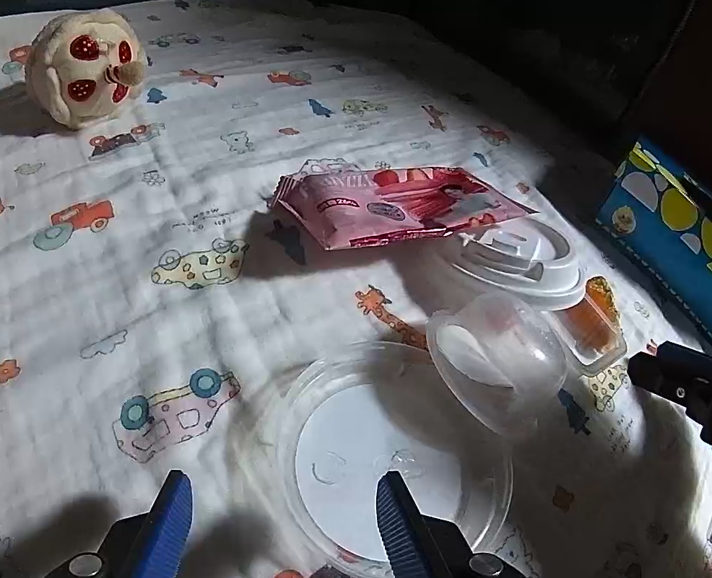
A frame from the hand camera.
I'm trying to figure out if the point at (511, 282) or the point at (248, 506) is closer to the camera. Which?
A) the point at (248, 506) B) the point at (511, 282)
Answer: A
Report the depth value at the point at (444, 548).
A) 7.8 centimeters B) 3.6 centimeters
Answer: A
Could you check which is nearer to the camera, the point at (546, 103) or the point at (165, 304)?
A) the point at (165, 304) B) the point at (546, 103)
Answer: A
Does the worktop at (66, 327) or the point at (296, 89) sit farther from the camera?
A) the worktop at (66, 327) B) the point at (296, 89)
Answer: B
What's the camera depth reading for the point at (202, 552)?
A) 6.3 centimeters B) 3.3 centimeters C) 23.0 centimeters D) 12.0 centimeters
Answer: D
